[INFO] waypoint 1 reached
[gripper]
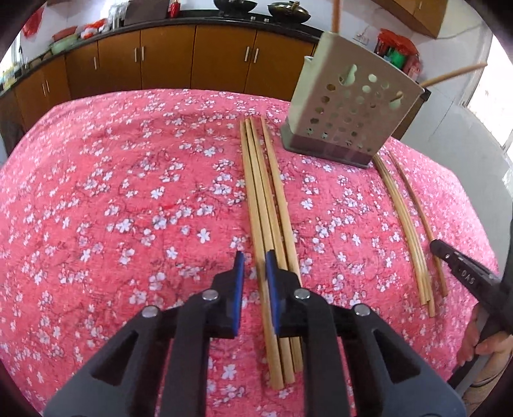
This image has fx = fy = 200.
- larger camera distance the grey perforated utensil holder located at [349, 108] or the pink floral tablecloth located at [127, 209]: grey perforated utensil holder
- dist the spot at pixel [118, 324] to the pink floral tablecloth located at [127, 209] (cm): 9
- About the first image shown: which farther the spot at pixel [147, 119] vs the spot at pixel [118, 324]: spot at pixel [147, 119]
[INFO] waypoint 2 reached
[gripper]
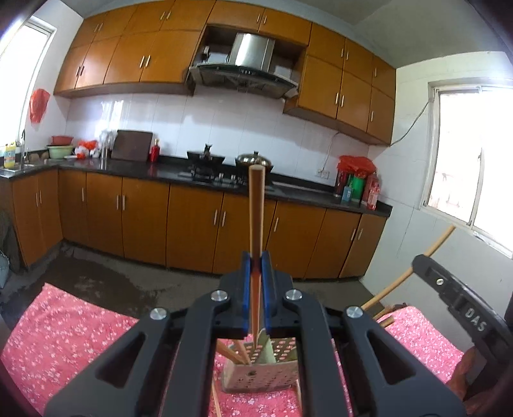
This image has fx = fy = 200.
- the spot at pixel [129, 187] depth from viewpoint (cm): 119
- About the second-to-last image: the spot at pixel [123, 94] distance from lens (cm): 24
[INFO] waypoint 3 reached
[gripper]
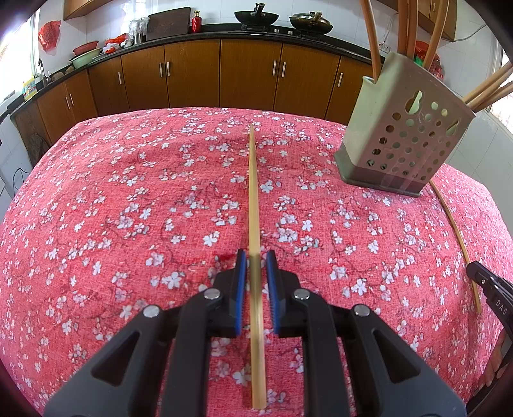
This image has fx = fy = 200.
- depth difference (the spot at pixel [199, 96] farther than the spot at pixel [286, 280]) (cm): 108
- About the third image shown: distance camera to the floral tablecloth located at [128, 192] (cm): 15
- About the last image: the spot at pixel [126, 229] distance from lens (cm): 13
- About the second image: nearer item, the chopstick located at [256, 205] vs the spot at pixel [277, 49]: chopstick located at [256, 205]
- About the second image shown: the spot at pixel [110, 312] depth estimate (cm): 31
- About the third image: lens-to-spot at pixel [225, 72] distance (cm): 104
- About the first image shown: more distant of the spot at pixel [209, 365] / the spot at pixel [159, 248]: spot at pixel [159, 248]
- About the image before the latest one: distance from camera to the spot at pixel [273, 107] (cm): 173
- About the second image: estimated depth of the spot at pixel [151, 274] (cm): 134
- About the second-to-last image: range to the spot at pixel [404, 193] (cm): 145
